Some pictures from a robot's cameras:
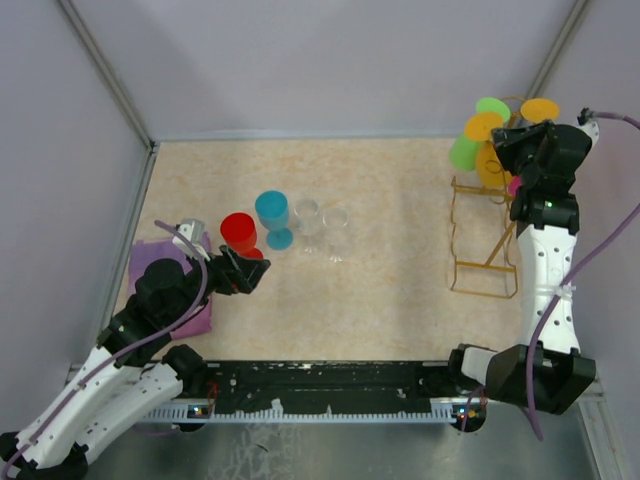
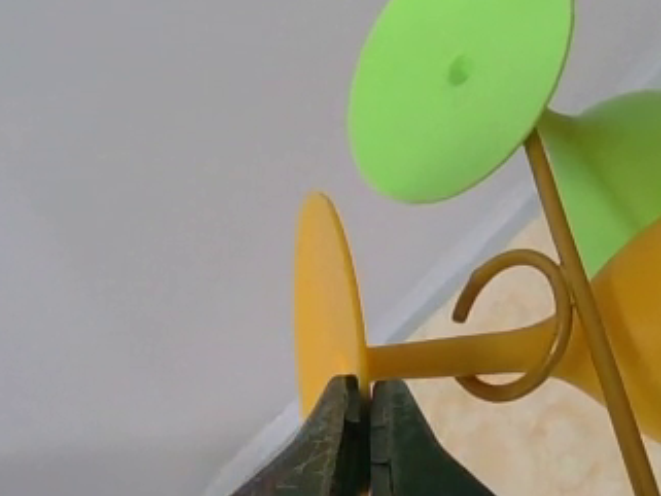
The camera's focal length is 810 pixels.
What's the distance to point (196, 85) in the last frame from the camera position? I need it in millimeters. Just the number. 549
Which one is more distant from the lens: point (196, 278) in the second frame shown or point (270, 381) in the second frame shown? point (270, 381) in the second frame shown
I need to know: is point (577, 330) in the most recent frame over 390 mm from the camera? No
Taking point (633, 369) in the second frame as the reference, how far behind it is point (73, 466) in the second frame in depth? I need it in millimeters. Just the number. 706
